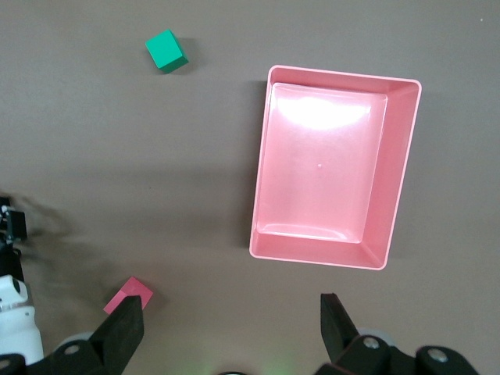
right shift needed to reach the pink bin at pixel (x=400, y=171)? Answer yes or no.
Yes.
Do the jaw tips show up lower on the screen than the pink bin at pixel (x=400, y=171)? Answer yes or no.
Yes.
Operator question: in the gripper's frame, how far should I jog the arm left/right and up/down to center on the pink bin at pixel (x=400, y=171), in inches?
10.4 to the right / 1.9 up
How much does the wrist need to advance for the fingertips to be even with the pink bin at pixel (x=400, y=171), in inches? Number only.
13.7
